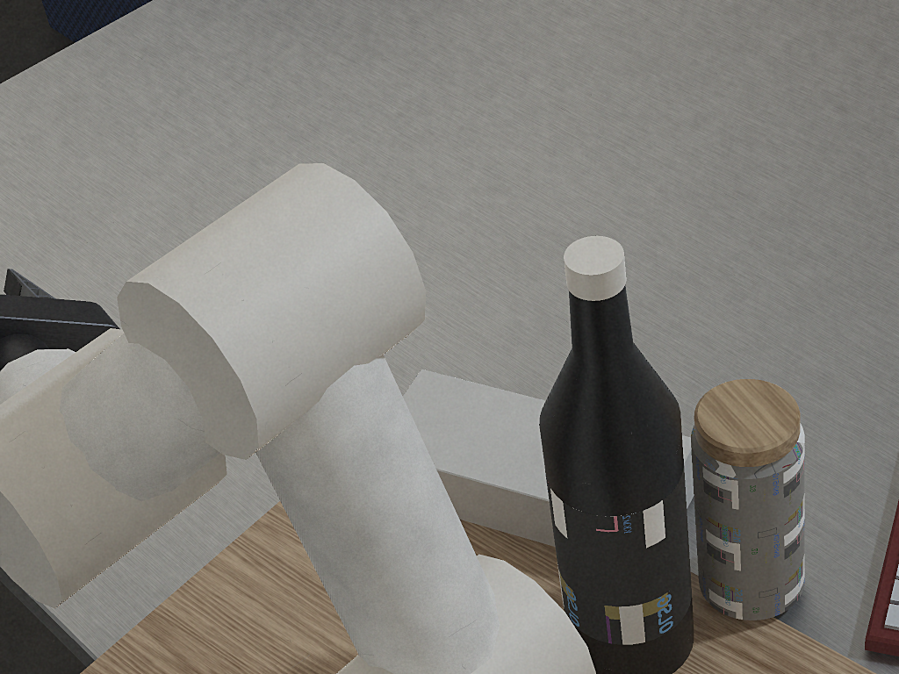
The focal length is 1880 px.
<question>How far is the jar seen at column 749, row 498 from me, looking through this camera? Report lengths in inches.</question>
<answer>41.4 inches</answer>
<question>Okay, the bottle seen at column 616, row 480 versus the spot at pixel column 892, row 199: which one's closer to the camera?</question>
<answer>the bottle seen at column 616, row 480</answer>
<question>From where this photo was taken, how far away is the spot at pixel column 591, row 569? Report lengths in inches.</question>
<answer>41.0 inches</answer>
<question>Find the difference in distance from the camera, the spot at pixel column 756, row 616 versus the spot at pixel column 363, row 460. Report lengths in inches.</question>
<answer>9.4 inches</answer>
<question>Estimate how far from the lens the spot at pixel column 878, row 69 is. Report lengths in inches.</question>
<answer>60.0 inches</answer>
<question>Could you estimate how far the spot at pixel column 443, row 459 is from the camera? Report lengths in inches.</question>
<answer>47.3 inches</answer>
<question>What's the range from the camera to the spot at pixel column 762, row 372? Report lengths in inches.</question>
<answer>50.6 inches</answer>
